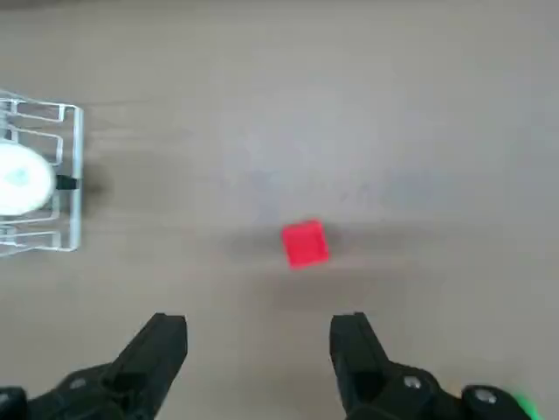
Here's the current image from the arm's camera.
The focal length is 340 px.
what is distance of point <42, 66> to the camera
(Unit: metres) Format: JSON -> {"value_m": 0.523}
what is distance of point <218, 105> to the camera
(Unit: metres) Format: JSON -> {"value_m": 0.508}
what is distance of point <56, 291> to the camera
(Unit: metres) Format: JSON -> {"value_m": 0.552}
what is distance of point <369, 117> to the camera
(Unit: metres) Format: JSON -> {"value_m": 0.494}
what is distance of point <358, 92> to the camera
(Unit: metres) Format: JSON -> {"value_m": 0.492}
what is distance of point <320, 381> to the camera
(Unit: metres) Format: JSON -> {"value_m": 0.532}
